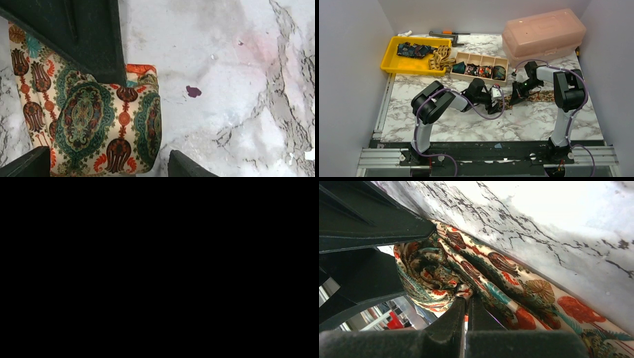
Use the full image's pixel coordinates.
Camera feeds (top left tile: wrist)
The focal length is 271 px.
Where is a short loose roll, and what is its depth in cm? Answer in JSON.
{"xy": [102, 127], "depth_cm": 13.2}
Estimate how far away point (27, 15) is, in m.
0.131
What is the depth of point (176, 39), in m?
0.180
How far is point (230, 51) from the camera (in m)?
0.177
